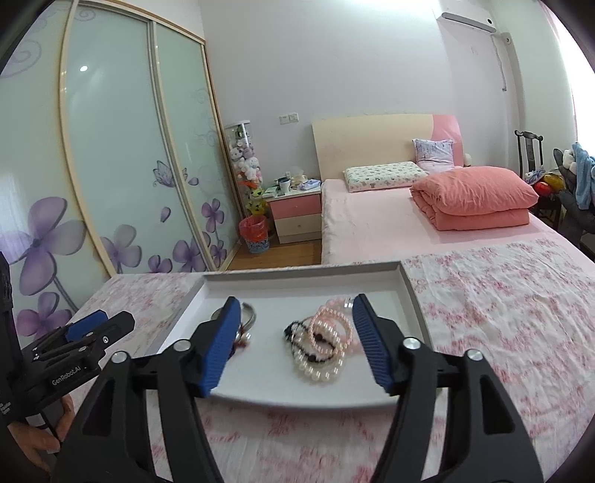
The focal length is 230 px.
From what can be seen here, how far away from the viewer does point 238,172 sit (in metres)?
2.035

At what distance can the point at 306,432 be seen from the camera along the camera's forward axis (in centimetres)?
15.5

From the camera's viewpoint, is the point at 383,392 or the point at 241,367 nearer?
the point at 383,392

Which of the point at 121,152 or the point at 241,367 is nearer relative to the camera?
the point at 241,367

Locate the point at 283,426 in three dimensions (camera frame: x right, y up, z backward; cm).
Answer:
(-1.3, -17.4, -16.4)

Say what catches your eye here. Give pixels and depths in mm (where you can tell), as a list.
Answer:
- floral pink cloth (502, 297)
- white shallow tray (410, 298): 255 mm
- cuff (249, 315): 312 mm

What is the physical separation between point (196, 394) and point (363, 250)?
986mm

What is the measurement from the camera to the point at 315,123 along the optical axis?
1.884 meters

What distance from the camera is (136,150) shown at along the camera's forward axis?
3.335ft

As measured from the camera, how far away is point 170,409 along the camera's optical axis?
46 mm

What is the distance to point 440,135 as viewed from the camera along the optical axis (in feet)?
5.607

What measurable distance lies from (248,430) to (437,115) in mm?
2482

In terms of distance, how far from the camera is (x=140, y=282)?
0.464m

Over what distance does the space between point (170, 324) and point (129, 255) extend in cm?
96.5

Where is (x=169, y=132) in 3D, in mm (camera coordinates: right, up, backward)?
(-857, 731, -1248)

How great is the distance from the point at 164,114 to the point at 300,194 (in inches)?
49.31

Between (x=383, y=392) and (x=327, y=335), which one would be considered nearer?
(x=383, y=392)

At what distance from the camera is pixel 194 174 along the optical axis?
1.588m
